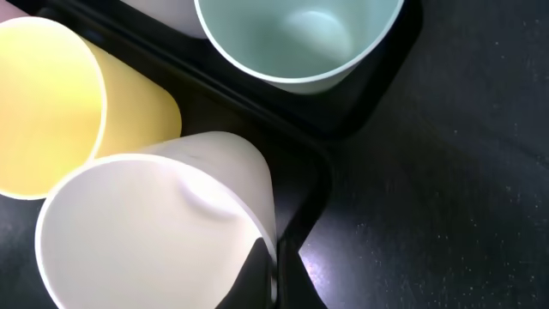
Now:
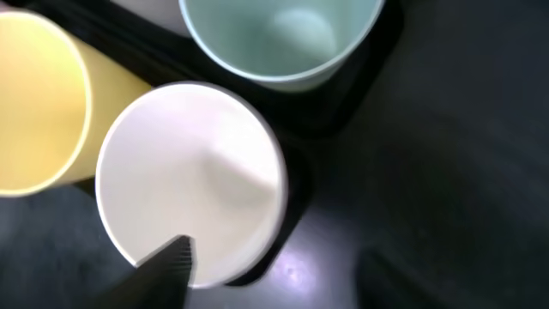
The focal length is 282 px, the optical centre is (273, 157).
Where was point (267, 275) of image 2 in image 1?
hidden
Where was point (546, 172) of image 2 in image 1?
out of view
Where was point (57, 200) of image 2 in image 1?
hidden
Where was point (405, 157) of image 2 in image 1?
[422, 158]
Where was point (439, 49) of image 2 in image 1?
[458, 46]
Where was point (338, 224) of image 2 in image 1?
[353, 227]
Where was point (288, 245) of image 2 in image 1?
[302, 249]
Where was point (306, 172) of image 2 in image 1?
[321, 174]
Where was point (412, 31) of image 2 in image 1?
[429, 28]
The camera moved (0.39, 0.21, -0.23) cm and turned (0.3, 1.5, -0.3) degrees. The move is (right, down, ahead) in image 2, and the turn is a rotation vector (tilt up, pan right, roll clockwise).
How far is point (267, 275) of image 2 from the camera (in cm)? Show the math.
In image 1: hidden, so can't triangulate
Depth: about 18.4 cm
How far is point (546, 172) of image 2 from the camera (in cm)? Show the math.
In image 1: out of view, so can't triangulate
Depth: about 16.3 cm
